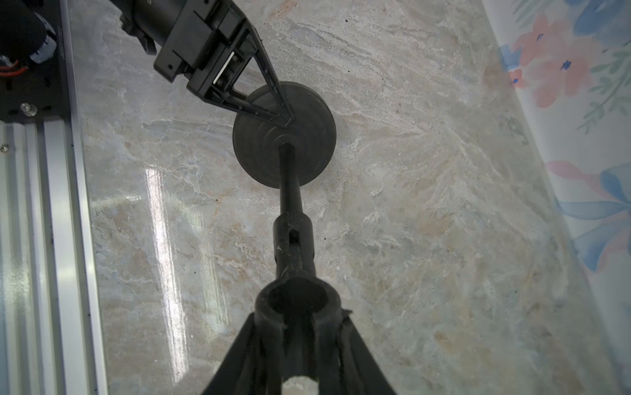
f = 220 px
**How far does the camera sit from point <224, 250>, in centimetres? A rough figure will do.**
Maybe 29 cm.

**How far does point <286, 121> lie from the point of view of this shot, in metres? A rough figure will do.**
It's roughly 0.21 m from the lens.

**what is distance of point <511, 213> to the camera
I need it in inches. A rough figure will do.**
It's roughly 15 in from the lens.

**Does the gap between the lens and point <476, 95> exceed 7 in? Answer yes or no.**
yes

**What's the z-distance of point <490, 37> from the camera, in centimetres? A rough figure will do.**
I'd say 45 cm.

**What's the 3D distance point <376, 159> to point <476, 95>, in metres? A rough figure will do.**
~0.25 m

